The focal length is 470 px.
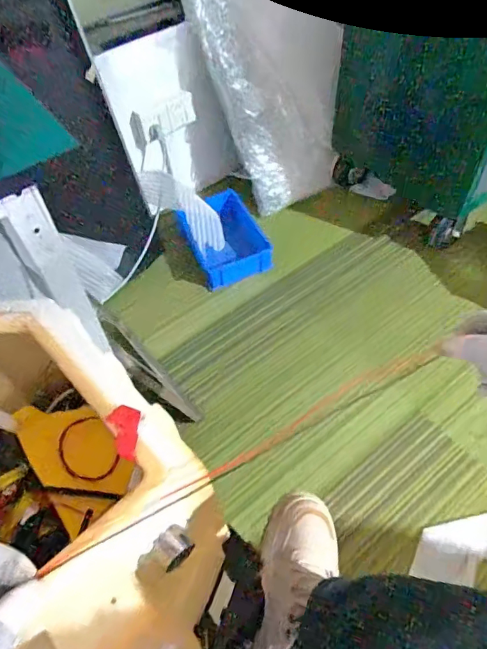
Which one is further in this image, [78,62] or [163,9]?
[163,9]

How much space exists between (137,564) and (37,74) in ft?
3.35

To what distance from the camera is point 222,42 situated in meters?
1.20

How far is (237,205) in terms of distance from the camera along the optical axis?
1.36 m

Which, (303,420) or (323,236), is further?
(323,236)

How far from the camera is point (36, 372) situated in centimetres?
61.6

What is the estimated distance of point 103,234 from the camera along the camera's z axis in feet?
3.81

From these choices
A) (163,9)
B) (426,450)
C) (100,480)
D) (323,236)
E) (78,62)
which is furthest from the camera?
(323,236)

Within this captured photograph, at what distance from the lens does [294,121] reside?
1485 millimetres

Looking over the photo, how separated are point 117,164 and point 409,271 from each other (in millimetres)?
833

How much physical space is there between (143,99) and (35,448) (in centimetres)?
104.2

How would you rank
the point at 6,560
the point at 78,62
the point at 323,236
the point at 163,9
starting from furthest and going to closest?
the point at 323,236, the point at 163,9, the point at 78,62, the point at 6,560

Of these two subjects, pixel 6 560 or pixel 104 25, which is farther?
pixel 104 25

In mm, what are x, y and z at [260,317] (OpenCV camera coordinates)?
(44, -17, 1207)

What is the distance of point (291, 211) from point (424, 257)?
421 millimetres

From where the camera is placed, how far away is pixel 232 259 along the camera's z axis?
1298 mm

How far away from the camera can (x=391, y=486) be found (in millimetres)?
946

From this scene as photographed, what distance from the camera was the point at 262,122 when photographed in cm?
134.0

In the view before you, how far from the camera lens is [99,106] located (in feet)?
3.76

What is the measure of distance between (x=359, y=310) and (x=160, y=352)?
0.52 meters

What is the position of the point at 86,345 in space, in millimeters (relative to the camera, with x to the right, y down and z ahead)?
(-165, 22, 494)

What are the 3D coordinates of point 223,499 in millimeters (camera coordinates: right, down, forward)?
(-40, 352, 938)

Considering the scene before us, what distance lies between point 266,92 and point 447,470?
1105 millimetres
